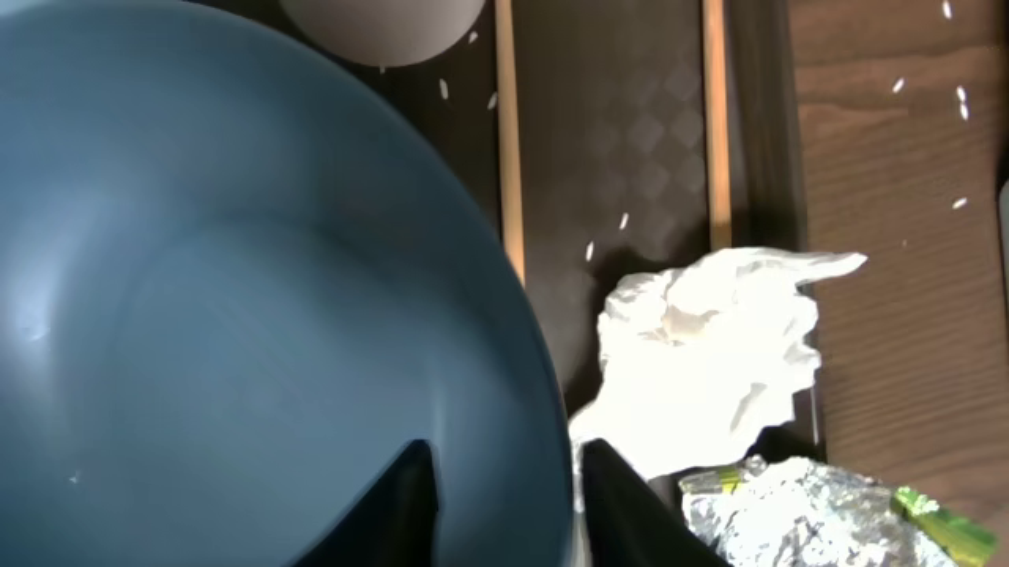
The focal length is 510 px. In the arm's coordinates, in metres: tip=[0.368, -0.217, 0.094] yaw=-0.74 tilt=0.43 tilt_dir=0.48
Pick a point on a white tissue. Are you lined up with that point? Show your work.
White tissue: at (710, 359)
Spot straight below the gripper: (465, 362)
Gap right in the picture: about 0.084 m
Gap up in the picture: about 0.004 m
Picture right, in the arm's axes = (cos(yaw), sin(yaw)) = (cos(-0.74), sin(-0.74)) = (0.738, -0.674)
Picture up, in the arm's axes = (-sin(yaw), cos(yaw)) = (0.674, 0.738)
Move = gap right * picture right + gap up * picture up = 0.084 * (0.738, -0.674) + 0.004 * (0.674, 0.738) = (0.065, -0.054) m
New position = tip + move = (0.368, -0.217) + (0.065, -0.054) = (0.433, -0.271) m
Distance to move = sqrt(0.065^2 + (-0.054)^2) = 0.085 m
Lined up (within 0.02 m)? 0.085 >= 0.02, so no
